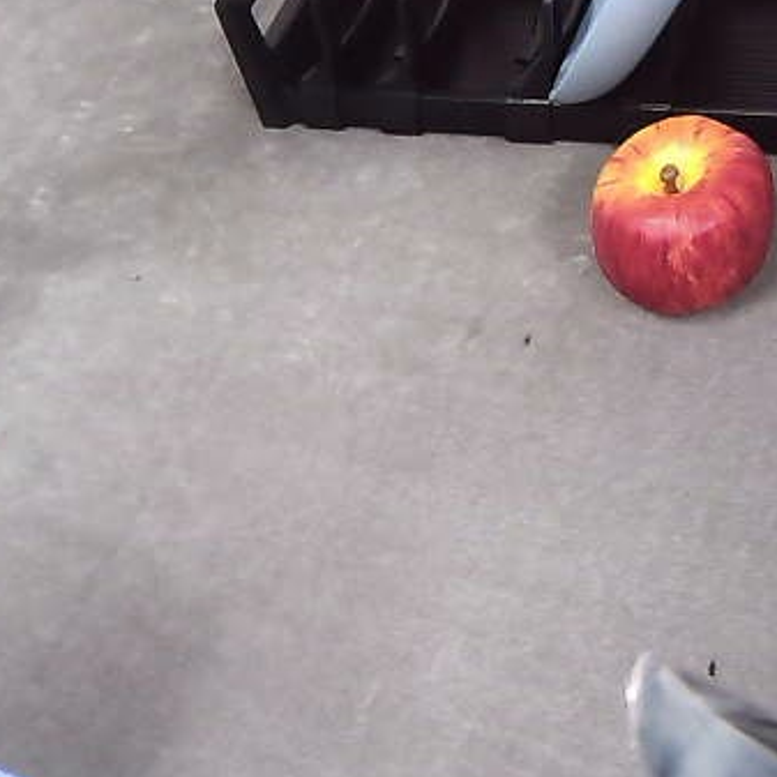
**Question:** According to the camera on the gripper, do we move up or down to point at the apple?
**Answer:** Up.

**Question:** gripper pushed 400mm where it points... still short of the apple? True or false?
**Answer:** False.

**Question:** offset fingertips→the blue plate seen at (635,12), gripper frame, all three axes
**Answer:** 134mm right, 96mm up, 320mm forward.

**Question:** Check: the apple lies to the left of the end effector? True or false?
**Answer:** False.

